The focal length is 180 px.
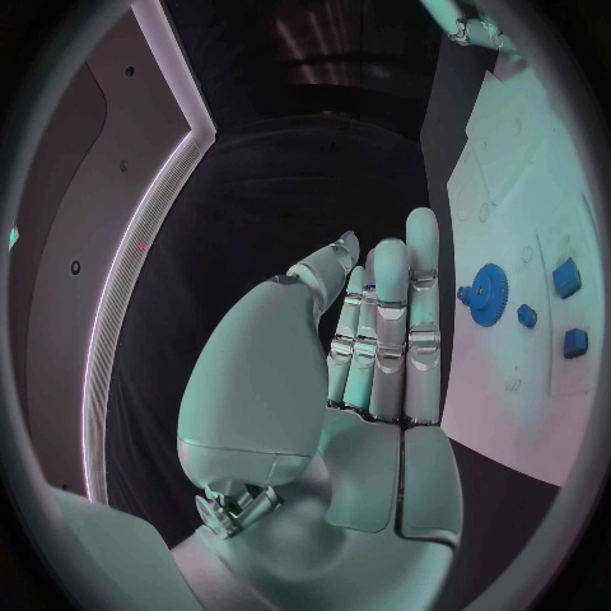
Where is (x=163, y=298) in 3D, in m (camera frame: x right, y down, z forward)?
(-0.886, -0.040, 0.845)

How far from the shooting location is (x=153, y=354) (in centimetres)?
75.2

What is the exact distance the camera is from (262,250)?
0.751 m

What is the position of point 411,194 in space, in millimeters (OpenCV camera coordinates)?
(477, -417, 656)

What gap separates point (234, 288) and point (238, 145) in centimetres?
103.3

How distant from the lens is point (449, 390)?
199 millimetres

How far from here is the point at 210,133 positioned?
1.222 metres

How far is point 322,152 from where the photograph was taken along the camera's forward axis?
82.0 centimetres

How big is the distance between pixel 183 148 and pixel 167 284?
3.973 feet

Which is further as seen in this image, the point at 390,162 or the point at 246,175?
the point at 246,175

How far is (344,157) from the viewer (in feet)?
2.558

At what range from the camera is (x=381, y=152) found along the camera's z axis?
74.6 centimetres

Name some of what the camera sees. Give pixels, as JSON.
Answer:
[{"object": "blue gear", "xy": [488, 287]}]

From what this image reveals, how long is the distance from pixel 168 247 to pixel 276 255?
90.1 cm

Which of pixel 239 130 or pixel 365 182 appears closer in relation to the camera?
pixel 365 182

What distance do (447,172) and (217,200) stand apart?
117.0 cm

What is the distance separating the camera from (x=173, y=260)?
0.911 meters
